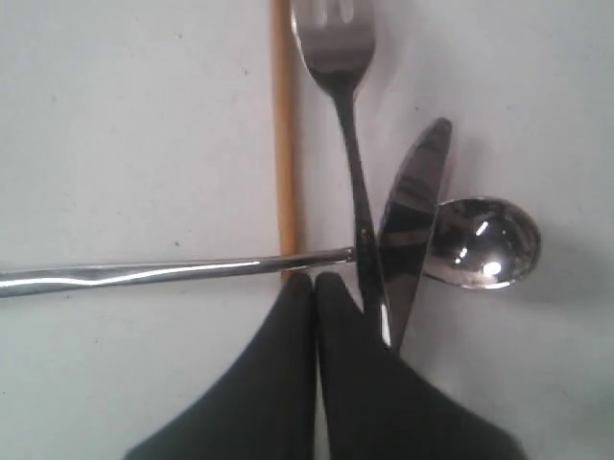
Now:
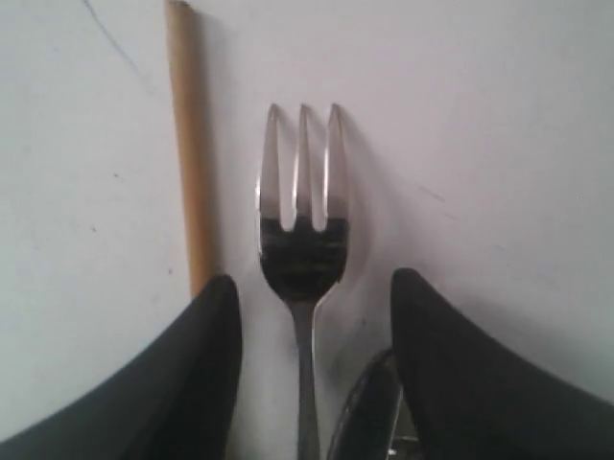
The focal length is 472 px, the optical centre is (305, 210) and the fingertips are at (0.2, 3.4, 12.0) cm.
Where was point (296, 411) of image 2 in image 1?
[352, 199]
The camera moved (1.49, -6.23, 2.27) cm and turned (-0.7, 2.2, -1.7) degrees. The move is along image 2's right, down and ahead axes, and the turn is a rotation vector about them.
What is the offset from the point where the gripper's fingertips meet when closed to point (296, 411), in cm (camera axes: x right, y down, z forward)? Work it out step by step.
Match in image 1: (352, 199)
Lens distortion: small
Corrected for the turn = (352, 199) rotated by (0.7, -2.2, 1.7) degrees = (334, 194)
Parallax in y = 194 - 411 = -217 px
Pixels from centre = 194 - 210 = -16 px
Depth = (focal length * move down - pixels from centre * move ahead) / parallax = (472 * (-6.23) - (-16) * 2.27) / (-217) = (-2940.56 - (-36.32)) / (-217) = -2904.24 / (-217) = 13.4 cm
Right of the camera = (x - centre x) * depth / focal length = (296 - 305) * 13.4 / 472 = -0.3 cm
Down from the camera = (y - centre y) * depth / focal length = (411 - 210) * 13.4 / 472 = 5.7 cm
Offset = (right, down, depth) - fingertips = (-0.3, 5.7, 13.4) - (0.2, 3.4, 12.0) = (-0.5, 2.3, 1.4) cm
Between the fingers? no
